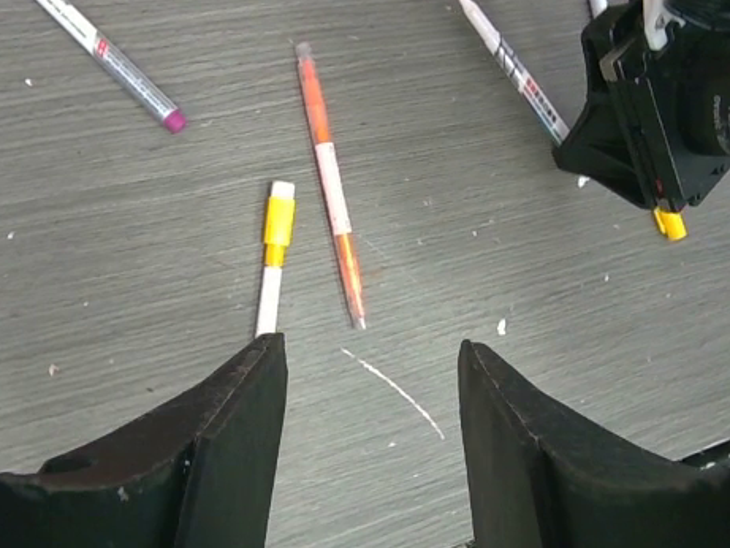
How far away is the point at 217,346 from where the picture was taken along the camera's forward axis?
316mm

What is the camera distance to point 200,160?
315mm

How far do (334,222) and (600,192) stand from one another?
0.174m

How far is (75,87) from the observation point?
0.299m

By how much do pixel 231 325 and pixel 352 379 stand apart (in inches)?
2.78

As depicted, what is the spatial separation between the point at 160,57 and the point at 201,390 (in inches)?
9.93

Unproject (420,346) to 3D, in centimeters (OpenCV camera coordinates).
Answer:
(3.1, 4.0, 34.8)

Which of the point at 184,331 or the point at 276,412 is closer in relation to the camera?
the point at 276,412

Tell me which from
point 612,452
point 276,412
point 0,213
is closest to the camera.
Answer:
point 612,452

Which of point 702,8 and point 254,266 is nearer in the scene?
point 702,8

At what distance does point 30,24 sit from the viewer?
0.294 metres

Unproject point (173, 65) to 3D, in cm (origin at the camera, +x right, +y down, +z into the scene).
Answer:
(-9.6, -10.4, 31.3)

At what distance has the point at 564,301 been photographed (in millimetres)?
375

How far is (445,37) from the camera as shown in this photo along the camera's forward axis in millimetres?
356

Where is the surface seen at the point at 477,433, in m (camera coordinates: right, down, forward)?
(0.022, 0.030, 0.118)

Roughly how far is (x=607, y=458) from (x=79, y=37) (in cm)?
30.4

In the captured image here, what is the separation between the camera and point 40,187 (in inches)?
11.58

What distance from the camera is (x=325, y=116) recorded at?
0.329 m

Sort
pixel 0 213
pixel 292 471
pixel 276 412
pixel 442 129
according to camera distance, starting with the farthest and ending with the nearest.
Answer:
pixel 442 129, pixel 292 471, pixel 0 213, pixel 276 412

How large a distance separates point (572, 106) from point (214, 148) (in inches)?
8.54

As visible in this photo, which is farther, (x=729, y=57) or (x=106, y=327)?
(x=106, y=327)

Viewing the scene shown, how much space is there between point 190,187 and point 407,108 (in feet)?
0.415

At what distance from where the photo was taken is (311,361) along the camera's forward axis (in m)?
0.330
